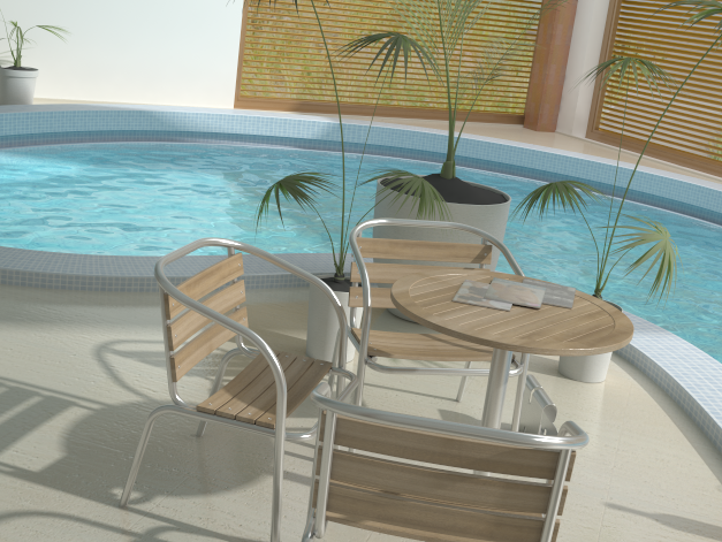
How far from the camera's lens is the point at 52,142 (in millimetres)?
9642

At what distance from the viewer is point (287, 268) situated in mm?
3311

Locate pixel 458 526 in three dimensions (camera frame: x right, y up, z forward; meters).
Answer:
(0.21, -0.56, 2.27)

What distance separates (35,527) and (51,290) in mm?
2108

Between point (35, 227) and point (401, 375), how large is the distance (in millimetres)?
3465

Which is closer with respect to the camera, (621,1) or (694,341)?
(694,341)

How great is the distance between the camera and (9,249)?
507cm

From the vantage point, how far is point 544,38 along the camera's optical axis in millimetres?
12872

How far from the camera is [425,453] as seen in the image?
2192 mm

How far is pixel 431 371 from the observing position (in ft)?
11.3

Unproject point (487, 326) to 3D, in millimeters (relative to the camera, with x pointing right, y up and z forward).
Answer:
(342, -148, 2772)

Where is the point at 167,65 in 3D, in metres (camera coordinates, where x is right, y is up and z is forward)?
(-2.10, 2.24, 10.98)

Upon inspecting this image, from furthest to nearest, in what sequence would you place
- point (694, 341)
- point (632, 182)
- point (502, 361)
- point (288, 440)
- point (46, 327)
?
point (632, 182)
point (694, 341)
point (46, 327)
point (502, 361)
point (288, 440)

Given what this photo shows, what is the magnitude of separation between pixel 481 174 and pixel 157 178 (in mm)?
3791

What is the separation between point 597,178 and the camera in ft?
34.8

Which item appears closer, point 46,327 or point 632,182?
point 46,327

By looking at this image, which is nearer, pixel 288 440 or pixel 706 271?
pixel 288 440

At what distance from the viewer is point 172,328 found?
9.35ft

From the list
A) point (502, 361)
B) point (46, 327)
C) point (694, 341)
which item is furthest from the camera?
point (694, 341)

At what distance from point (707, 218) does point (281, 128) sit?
4.43m

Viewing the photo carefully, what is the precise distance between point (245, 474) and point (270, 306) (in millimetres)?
1731

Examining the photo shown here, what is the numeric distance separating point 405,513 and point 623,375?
2.62m

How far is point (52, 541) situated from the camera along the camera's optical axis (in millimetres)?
2804
